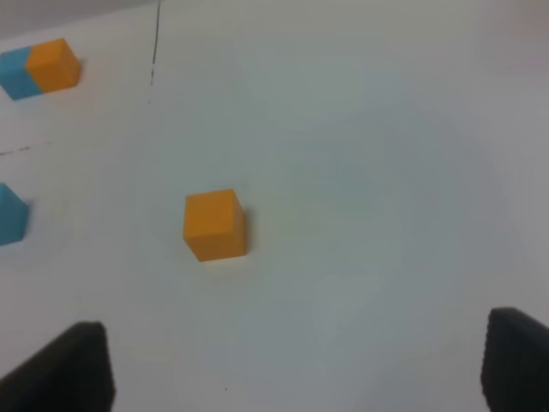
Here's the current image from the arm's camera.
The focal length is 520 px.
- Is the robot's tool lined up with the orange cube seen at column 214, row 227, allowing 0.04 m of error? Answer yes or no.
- No.
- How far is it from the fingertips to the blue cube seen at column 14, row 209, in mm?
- Approx. 356 mm.
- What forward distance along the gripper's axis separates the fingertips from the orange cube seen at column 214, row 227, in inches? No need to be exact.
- Approx. 8 in.
